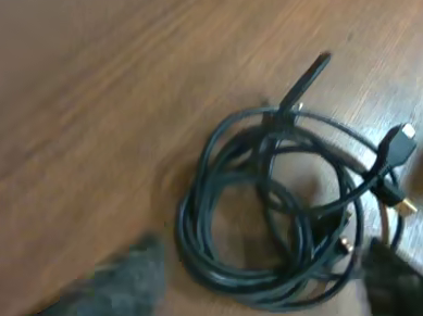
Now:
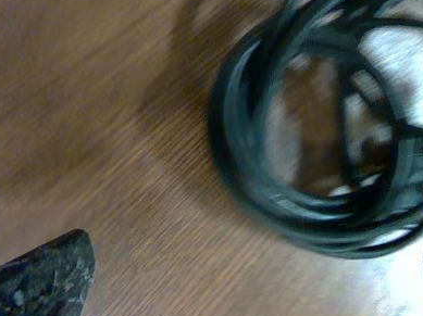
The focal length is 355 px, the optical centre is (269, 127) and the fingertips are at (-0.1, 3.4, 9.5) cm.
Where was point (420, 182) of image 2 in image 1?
[337, 241]
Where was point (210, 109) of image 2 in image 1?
[177, 233]
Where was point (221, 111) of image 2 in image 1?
[180, 232]
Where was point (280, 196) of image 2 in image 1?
[228, 276]
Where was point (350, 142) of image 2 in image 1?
[279, 232]
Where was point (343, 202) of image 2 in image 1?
[271, 269]
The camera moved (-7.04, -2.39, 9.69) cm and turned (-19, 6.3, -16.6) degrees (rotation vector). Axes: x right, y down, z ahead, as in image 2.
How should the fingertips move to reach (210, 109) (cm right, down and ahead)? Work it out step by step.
Same point in image 1: (177, 233)
Lens distortion: small
With the camera's turn undone = (177, 233) rotated by (19, -6.3, 16.6) degrees = (128, 79)
Shift in x = 128 − 210 = -82 px
Pixels from centre = 128 − 269 = -141 px
Depth = (focal length × move right − pixels from centre × move ahead) / shift = (355 × (-7.04) − (-141) × 9.69) / (-82) = (-2499.2 − (-1366.29)) / (-82) = -1132.91 / (-82) = 13.8 cm
Right of the camera = (x − centre x) × depth / focal length = (210 − 269) × 13.8 / 355 = -2.3 cm
Down from the camera = (y − centre y) × depth / focal length = (109 − 127) × 13.8 / 355 = -0.7 cm
Offset = (right, down, depth) − fingertips = (-2.3, -0.7, 13.8) − (-0.1, 3.4, 9.5) = (-2.2, -4.1, 4.3) cm
Between the fingers? no
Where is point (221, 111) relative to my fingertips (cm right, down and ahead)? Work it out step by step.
Same point in image 1: (180, 232)
Lens distortion: small
With the camera's turn undone = (180, 232) rotated by (19, -6.3, 16.6) degrees = (131, 79)
Shift in x = 131 − 221 = -90 px
Pixels from centre = 131 − 269 = -138 px
Depth = (focal length × move right − pixels from centre × move ahead) / shift = (355 × (-7.04) − (-138) × 9.69) / (-90) = (-2499.2 − (-1337.22)) / (-90) = -1161.98 / (-90) = 12.9 cm
Right of the camera = (x − centre x) × depth / focal length = (221 − 269) × 12.9 / 355 = -1.7 cm
Down from the camera = (y − centre y) × depth / focal length = (111 − 127) × 12.9 / 355 = -0.6 cm
Offset = (right, down, depth) − fingertips = (-1.7, -0.6, 12.9) − (-0.1, 3.4, 9.5) = (-1.6, -4.0, 3.4) cm
Between the fingers? no
